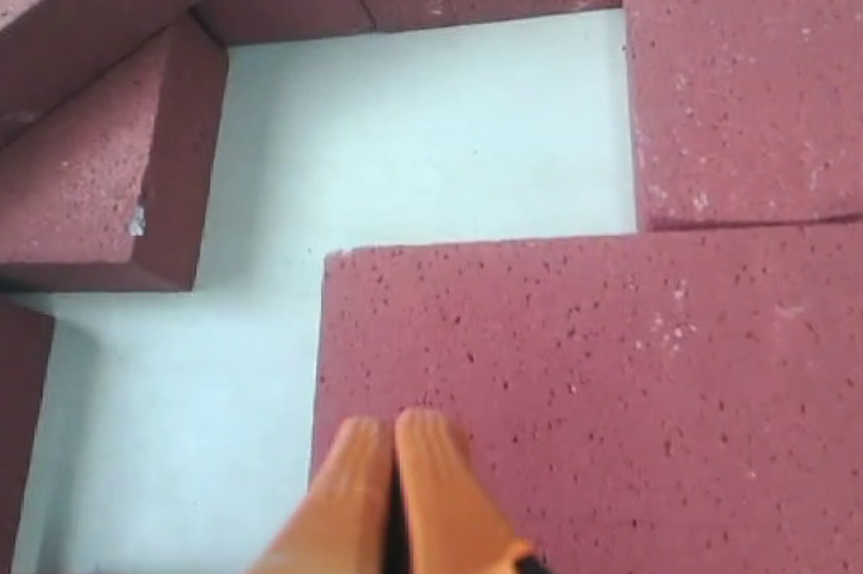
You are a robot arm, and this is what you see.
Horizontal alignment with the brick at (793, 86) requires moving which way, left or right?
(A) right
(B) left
(A)
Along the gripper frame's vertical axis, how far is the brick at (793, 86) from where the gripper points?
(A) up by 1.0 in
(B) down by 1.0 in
(A)
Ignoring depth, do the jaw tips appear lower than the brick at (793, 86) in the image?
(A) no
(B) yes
(B)
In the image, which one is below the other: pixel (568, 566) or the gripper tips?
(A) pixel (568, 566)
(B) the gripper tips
(A)
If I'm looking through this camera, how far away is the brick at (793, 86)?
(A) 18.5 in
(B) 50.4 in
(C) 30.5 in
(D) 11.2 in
(D)
